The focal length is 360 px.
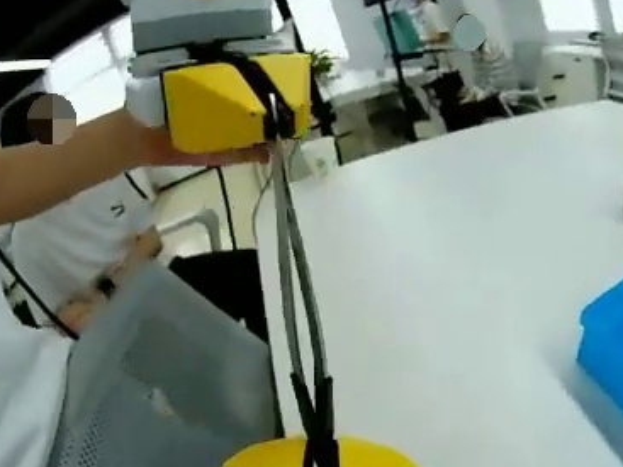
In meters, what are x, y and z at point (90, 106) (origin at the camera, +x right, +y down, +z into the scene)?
(-2.906, -1.743, 3.905)

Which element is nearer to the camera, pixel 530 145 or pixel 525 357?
pixel 525 357

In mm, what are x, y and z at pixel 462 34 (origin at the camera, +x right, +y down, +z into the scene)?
(889, -1212, 1784)

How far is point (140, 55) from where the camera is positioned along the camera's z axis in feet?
0.520

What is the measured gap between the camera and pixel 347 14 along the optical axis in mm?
4083

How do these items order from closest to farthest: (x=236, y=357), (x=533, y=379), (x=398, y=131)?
(x=533, y=379) < (x=236, y=357) < (x=398, y=131)

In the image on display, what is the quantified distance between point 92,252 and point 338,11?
4.520 m

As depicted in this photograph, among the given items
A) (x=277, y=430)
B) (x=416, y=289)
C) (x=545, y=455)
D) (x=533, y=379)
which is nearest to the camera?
(x=545, y=455)

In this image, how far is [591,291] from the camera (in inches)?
11.12

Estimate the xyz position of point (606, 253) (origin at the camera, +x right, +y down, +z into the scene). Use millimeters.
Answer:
(344, 15, 315)

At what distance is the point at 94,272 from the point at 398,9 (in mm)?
1801

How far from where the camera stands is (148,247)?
0.866 m

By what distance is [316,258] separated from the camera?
48.7 centimetres

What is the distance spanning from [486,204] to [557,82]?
130.96 inches

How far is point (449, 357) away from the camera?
0.284 m

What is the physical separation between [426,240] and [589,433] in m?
0.314

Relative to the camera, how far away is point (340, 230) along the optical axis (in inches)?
21.20

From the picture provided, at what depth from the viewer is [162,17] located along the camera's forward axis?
14.6 centimetres

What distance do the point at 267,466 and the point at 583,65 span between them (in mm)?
3492

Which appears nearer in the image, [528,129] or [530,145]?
[530,145]

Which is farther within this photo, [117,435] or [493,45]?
[493,45]

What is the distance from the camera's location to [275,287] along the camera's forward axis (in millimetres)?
455

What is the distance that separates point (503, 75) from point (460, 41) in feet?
1.115
